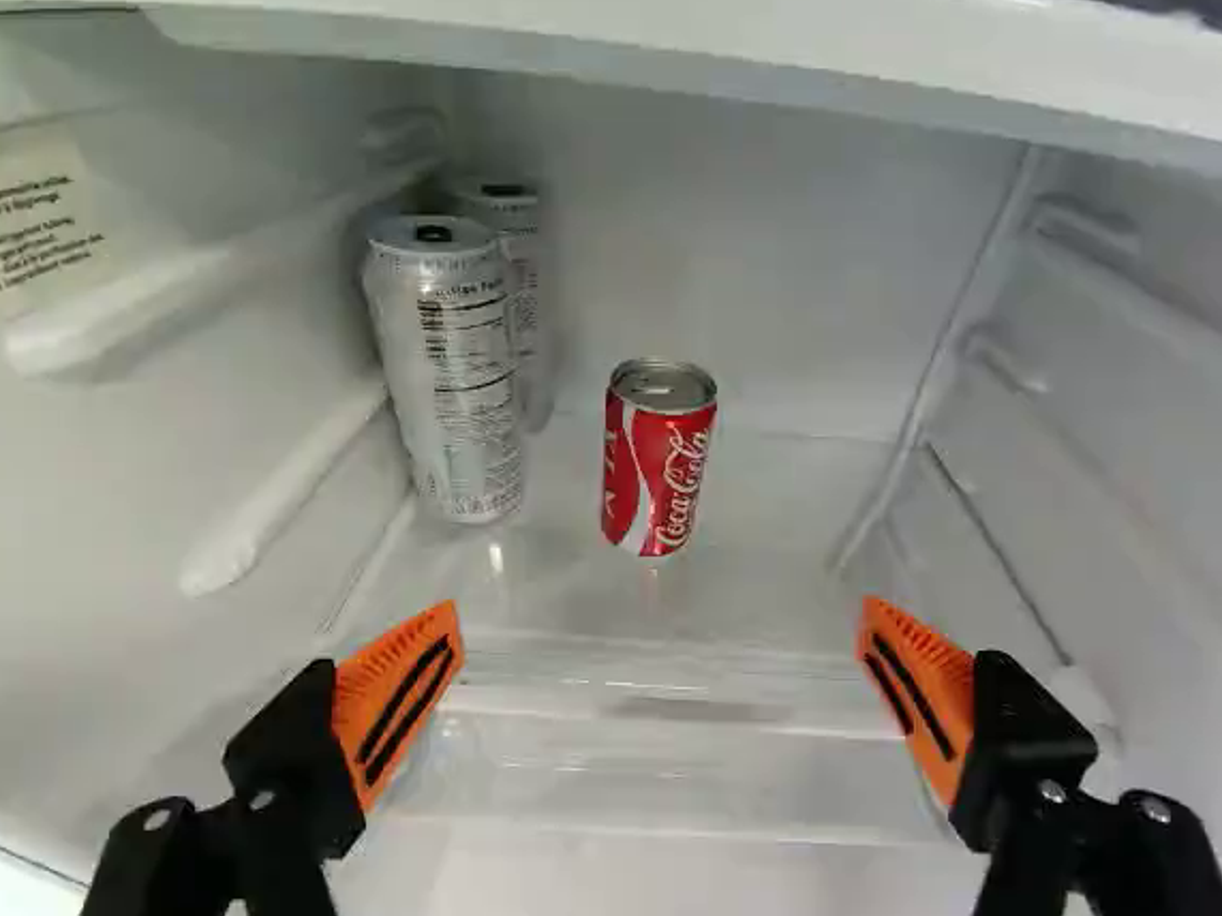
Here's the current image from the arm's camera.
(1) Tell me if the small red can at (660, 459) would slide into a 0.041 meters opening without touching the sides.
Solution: no
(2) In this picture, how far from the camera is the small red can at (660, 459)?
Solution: 25.5 centimeters
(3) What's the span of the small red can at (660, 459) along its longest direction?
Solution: 11.2 centimeters
